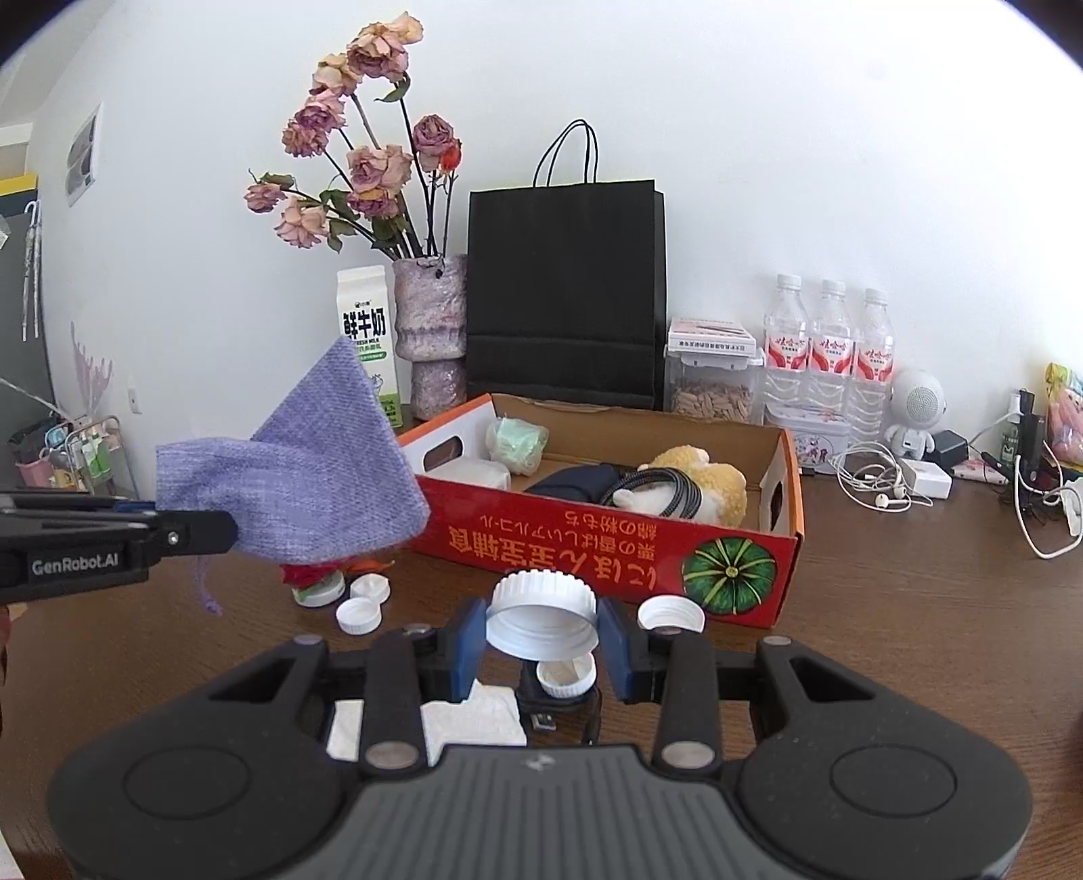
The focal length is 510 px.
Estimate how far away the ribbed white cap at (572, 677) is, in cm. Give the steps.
True size ≈ 2.9 cm
Opposite edges: (539, 683), (596, 673)
Size in the image = √((596 − 539)² + (683 − 673)²) = 58 px
Distance from the camera = focal length × true size / size in the image = 510 × 2.9 / 58 = 25.5 cm
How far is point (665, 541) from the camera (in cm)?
30.1
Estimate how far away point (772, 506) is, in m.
0.40
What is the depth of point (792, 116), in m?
0.48
